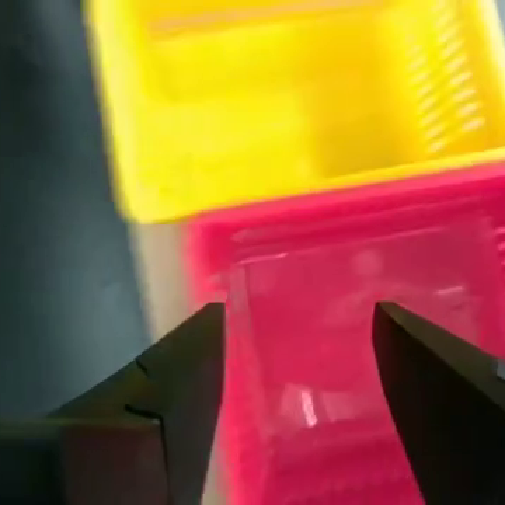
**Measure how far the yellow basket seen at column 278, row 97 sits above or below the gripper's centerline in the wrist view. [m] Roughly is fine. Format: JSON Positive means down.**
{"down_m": -0.05}

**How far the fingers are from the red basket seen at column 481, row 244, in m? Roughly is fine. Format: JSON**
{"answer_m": 0.15}

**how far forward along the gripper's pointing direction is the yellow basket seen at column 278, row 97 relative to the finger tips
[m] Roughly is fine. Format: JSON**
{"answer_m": 0.16}

